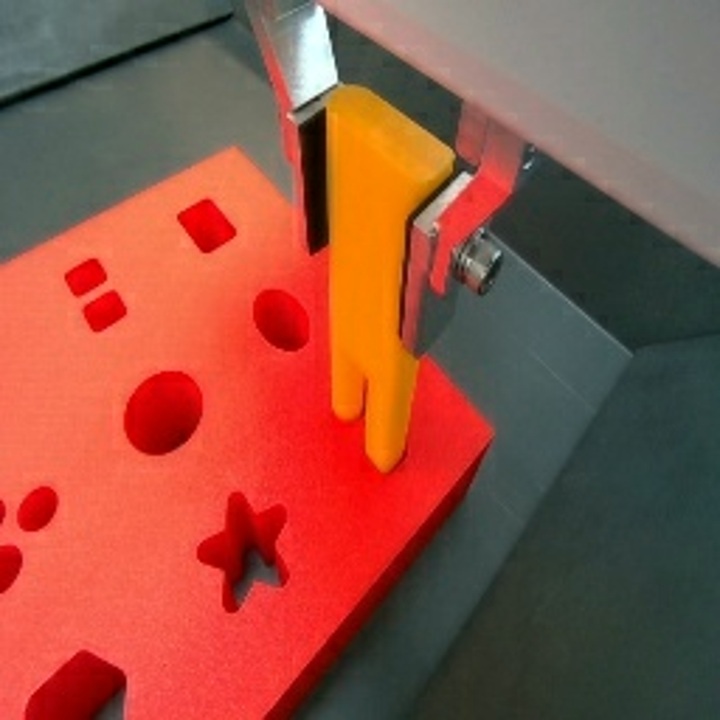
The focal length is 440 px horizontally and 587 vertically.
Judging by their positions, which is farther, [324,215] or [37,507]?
[37,507]

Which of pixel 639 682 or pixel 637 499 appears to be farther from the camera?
pixel 637 499

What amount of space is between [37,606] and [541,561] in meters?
0.23

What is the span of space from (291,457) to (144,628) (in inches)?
3.02

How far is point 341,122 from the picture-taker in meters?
0.12

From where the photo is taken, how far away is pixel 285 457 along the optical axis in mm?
204

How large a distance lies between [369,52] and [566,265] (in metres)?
0.22

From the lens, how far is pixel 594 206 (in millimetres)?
306

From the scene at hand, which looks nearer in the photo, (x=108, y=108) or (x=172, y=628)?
(x=172, y=628)

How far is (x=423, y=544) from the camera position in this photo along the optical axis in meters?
0.23

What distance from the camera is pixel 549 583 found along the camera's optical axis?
21.1 centimetres

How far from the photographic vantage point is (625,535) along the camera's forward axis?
20.7 cm

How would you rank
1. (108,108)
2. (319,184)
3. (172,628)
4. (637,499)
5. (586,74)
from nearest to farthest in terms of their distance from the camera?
1. (586,74)
2. (319,184)
3. (172,628)
4. (637,499)
5. (108,108)

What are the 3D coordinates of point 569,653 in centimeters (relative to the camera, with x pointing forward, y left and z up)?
(18.0, -9.0, -9.1)

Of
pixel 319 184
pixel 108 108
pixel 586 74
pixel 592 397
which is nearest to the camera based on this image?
pixel 586 74

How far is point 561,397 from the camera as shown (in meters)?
0.29

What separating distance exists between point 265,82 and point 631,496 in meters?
0.42

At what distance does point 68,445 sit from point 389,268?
0.531ft

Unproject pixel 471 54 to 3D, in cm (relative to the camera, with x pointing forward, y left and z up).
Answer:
(7.4, -2.0, 3.9)

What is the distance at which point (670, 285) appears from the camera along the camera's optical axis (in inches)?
11.35

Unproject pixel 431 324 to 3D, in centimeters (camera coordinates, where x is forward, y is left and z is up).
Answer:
(13.5, -2.5, 0.8)

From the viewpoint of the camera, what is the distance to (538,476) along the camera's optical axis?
265 millimetres

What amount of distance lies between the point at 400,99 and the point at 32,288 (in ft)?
0.98
